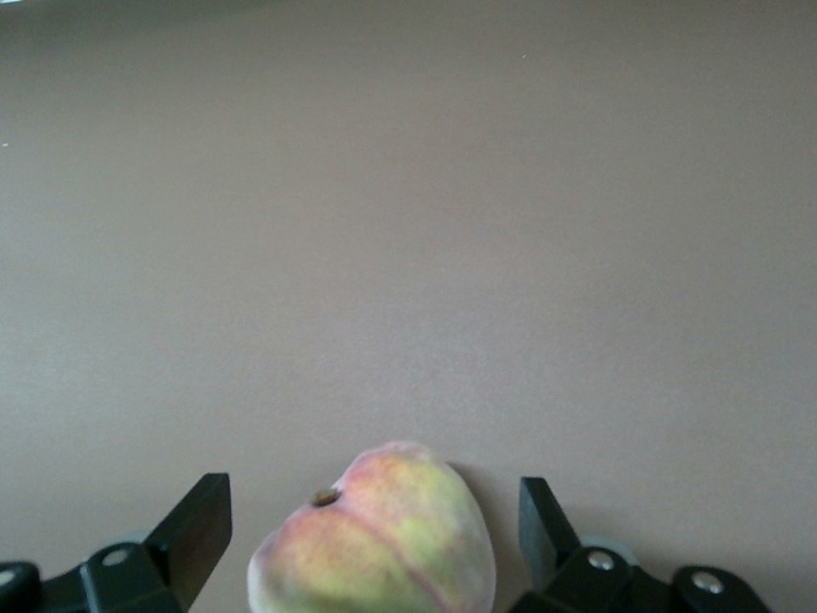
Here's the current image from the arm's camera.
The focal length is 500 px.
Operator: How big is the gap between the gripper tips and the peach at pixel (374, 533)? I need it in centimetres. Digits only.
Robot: 2.9
